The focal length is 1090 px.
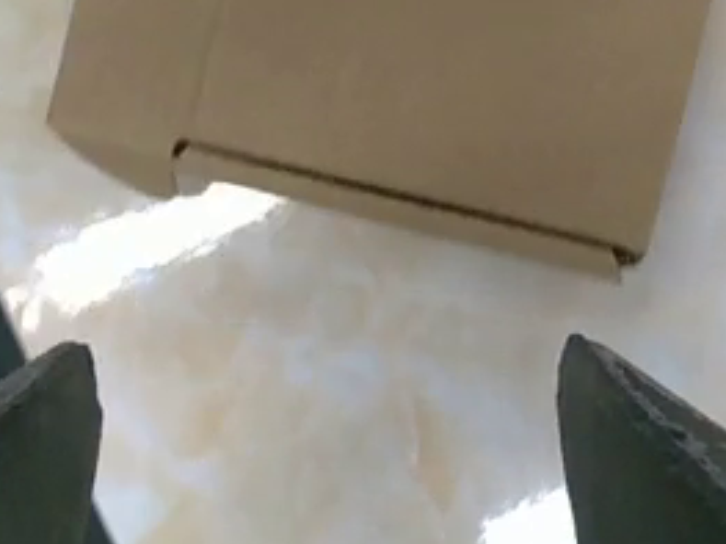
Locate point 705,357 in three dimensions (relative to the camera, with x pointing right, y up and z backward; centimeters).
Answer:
(6.7, -1.7, -21.4)

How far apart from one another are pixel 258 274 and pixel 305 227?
0.013 meters

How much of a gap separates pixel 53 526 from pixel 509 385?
0.110 meters

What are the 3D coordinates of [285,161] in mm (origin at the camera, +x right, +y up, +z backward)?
(-13, 19, -187)

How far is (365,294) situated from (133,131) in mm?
57

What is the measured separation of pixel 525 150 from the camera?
0.609 ft

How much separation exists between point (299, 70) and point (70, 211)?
0.061 metres

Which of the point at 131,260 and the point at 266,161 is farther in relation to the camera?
the point at 131,260

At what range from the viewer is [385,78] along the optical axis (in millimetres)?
185

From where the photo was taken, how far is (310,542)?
8.63 inches

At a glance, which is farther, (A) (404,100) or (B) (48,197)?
(B) (48,197)

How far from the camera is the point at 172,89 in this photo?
7.34 inches

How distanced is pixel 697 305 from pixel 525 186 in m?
0.051

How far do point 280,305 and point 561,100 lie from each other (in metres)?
0.069

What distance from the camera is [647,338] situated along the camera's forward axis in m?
0.214

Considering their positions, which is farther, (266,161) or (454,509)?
(454,509)

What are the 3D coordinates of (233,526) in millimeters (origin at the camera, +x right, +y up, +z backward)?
(-26, -51, -219)

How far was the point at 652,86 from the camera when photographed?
184 millimetres

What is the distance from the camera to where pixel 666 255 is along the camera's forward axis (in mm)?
212

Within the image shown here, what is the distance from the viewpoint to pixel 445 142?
186 mm

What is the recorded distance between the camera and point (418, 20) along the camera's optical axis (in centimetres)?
18.4
